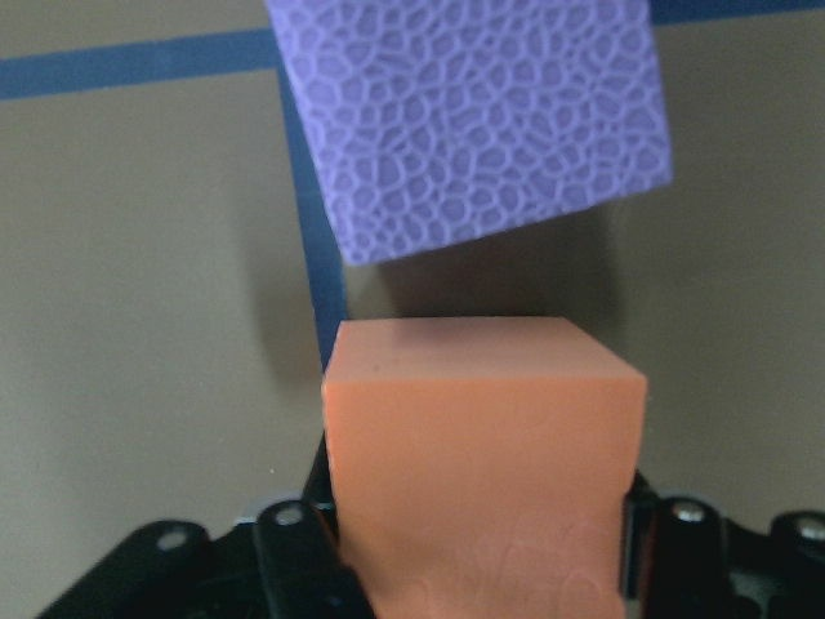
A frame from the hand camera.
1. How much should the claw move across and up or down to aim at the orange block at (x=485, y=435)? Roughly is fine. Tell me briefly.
Translate 0 in to the right and 1 in up.
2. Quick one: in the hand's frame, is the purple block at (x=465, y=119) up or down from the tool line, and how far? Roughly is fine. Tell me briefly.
Nudge it 3 in up.
